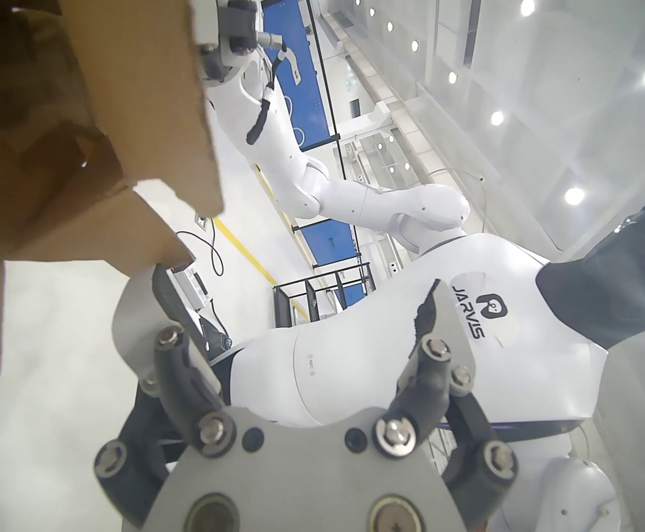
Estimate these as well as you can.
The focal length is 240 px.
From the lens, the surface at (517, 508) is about 258 mm away.
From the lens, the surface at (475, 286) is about 310 mm away.
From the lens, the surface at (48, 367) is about 221 mm away.
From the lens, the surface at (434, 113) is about 4665 mm away.
